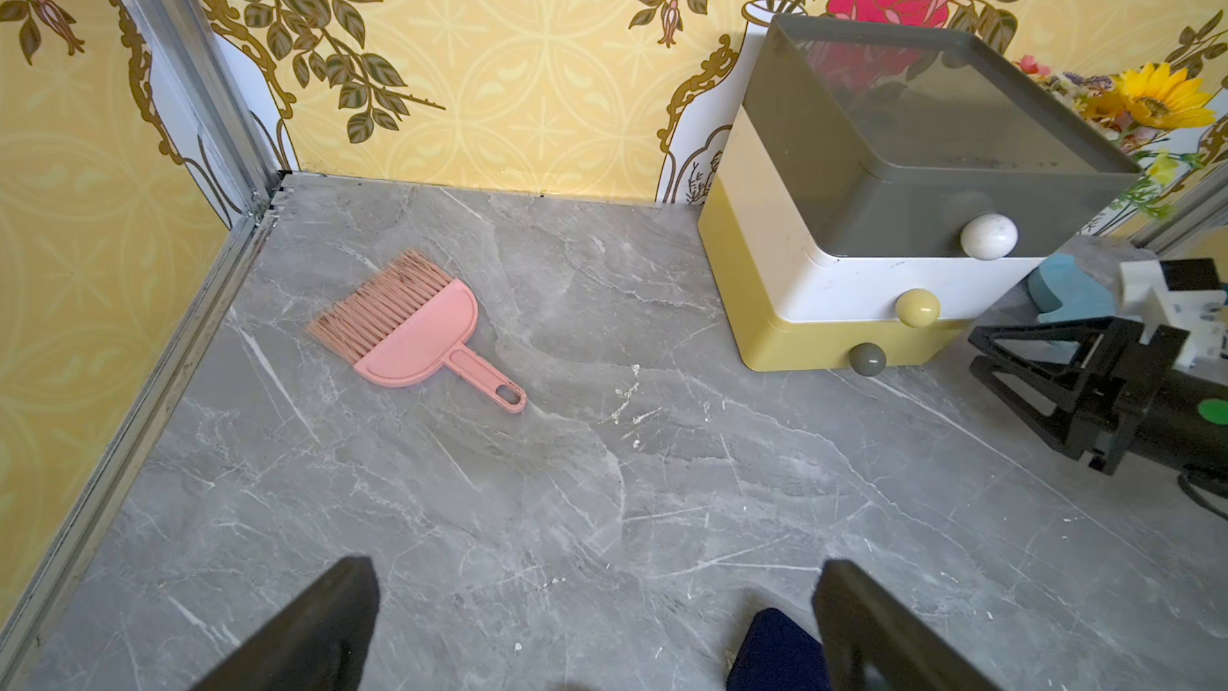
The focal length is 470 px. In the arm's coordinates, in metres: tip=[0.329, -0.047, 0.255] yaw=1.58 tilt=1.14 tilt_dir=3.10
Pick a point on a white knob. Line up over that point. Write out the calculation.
White knob: at (989, 236)
Spot straight below the gripper: (541, 672)
Gap right in the picture: about 0.267 m
Gap up in the picture: about 0.204 m
Picture right, in the arm's axes = (cos(yaw), sin(yaw)) = (cos(1.58), sin(1.58)) = (-0.009, 1.000)
Picture up, in the arm's axes = (-sin(yaw), cos(yaw)) = (-1.000, -0.009)
Move = gap right * picture right + gap up * picture up = 0.267 * (-0.009, 1.000) + 0.204 * (-1.000, -0.009) = (-0.206, 0.265) m
New position = tip + move = (0.329, -0.047) + (-0.206, 0.265) = (0.123, 0.218) m
Distance to move = sqrt((-0.206)^2 + 0.265^2) = 0.336 m
Lined up before the move (within 0.02 m)? 0.336 >= 0.02, so no
